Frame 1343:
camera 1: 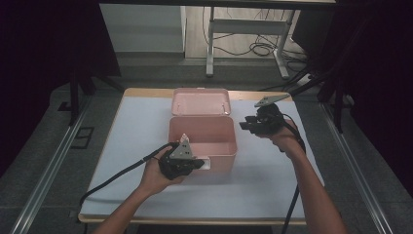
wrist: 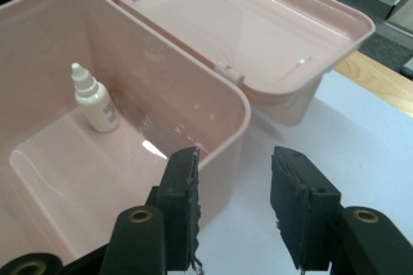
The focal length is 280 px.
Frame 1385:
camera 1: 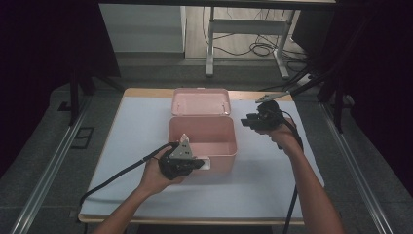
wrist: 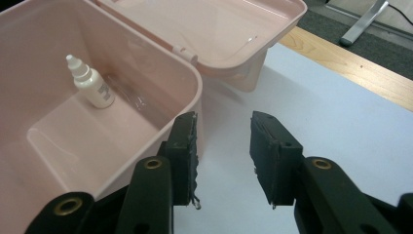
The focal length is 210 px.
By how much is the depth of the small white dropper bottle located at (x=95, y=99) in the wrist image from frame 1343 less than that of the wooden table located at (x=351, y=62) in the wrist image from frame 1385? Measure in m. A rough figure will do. 0.08
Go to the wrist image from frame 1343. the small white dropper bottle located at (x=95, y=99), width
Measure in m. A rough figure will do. 0.03
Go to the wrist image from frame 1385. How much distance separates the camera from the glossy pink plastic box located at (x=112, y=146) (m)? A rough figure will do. 0.26
